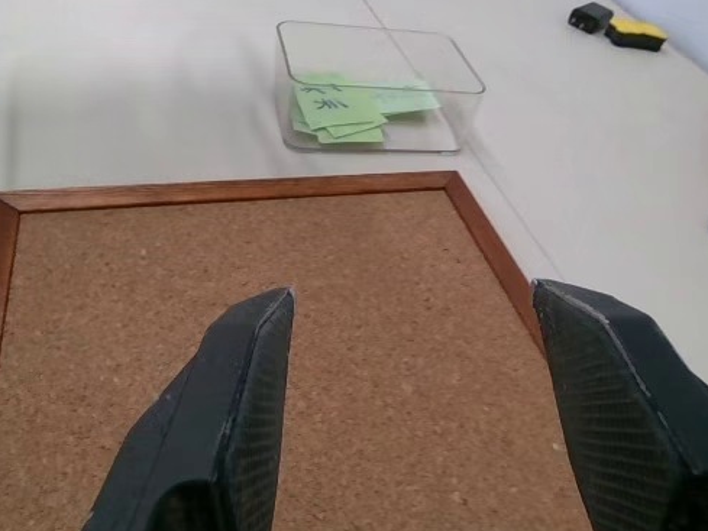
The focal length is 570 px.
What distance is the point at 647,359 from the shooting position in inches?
2.74

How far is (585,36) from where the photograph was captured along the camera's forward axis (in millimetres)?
678

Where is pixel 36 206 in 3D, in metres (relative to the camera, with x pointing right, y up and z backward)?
(-0.179, 0.034, -0.318)

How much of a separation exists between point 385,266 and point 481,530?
147 mm

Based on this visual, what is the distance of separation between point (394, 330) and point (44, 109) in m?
0.298

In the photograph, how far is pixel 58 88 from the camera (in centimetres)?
41.6

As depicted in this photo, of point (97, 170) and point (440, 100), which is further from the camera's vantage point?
point (440, 100)

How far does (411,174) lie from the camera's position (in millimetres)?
392

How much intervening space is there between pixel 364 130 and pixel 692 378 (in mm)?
379

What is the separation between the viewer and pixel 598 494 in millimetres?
77

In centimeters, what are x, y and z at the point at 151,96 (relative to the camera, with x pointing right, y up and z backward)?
(-15.5, 13.0, -42.9)

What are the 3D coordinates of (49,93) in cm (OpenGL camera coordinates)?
(-22.3, 12.7, -40.9)

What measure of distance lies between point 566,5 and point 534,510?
715mm

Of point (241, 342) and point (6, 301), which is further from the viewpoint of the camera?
point (6, 301)

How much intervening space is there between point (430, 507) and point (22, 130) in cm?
34.6

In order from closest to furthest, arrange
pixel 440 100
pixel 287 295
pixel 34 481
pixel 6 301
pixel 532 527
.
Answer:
pixel 287 295, pixel 34 481, pixel 532 527, pixel 6 301, pixel 440 100

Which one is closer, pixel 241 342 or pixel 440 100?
pixel 241 342

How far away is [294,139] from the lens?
16.08 inches

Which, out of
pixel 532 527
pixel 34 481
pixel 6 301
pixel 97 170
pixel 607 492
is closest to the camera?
pixel 607 492

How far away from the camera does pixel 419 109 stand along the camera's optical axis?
1.415 ft

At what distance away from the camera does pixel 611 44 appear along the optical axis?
677mm

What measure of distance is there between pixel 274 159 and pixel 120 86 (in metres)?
0.142

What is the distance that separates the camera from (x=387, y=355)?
0.284 meters
